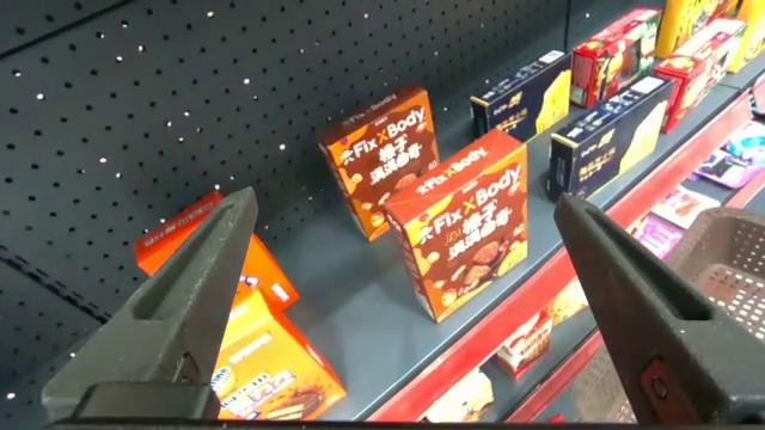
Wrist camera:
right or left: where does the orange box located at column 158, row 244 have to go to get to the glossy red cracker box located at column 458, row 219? Right
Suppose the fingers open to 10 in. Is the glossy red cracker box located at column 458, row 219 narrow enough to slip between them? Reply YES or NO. YES
